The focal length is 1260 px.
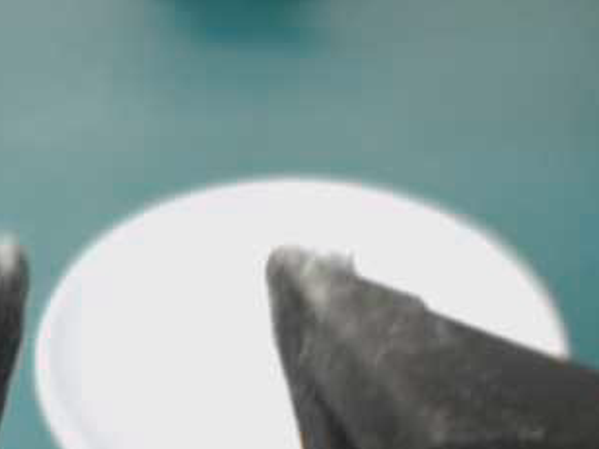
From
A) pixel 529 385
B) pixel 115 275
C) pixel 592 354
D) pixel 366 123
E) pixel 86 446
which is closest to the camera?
pixel 529 385

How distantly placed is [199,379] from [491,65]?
0.258 m

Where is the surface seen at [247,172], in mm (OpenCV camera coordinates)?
(-22, -22, 538)

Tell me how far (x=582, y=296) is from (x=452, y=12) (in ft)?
0.710

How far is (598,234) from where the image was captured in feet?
1.676

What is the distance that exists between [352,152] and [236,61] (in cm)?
9.1

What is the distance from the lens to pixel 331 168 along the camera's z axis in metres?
0.541

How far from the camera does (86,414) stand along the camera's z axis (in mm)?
371

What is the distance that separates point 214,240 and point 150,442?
2.91 inches

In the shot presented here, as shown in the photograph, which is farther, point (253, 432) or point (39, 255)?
point (39, 255)

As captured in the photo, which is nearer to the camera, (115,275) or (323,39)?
(115,275)

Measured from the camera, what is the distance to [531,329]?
1.259 ft

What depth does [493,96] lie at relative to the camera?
1.932 feet

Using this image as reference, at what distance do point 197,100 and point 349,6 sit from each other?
116 mm

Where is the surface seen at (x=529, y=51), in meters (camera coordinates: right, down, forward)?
(0.110, -0.083, 0.622)

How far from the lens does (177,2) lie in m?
0.652

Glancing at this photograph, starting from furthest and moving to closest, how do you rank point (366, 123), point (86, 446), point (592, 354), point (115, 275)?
point (366, 123) > point (592, 354) > point (115, 275) > point (86, 446)

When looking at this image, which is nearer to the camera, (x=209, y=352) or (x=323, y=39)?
(x=209, y=352)

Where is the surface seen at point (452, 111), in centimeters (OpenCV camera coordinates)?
(6.8, -5.1, 57.8)

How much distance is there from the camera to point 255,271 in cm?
43.7

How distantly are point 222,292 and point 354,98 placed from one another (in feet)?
0.588

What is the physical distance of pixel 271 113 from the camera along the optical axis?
0.573 meters

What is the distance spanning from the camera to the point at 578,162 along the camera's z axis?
0.549m
